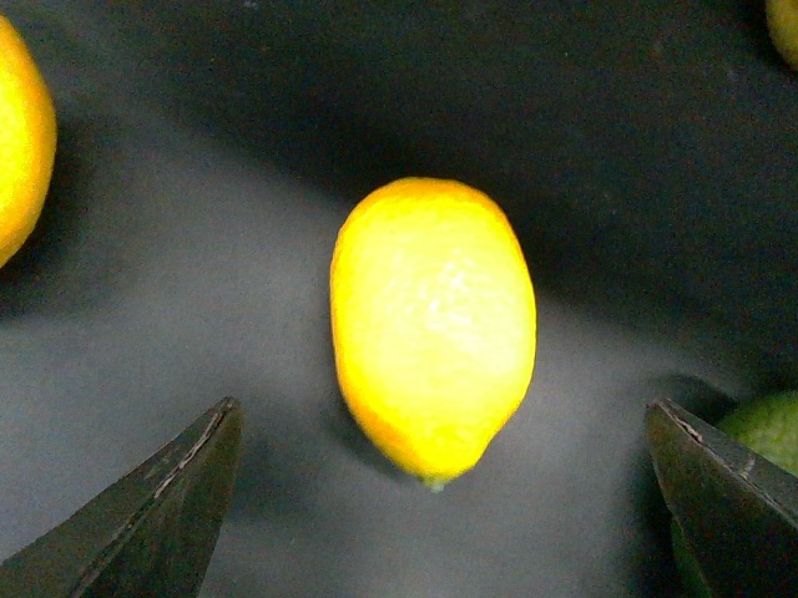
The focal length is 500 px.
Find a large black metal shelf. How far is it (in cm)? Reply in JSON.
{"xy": [176, 287], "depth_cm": 17.0}
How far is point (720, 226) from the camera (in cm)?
20.5
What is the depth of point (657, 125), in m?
0.210
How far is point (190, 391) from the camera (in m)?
0.165
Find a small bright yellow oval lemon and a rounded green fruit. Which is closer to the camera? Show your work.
Small bright yellow oval lemon: pixel (433, 329), depth: about 12.3 cm
Rounded green fruit: pixel (754, 425), depth: about 15.6 cm
Comparison: 12.3 < 15.6
Answer: small bright yellow oval lemon
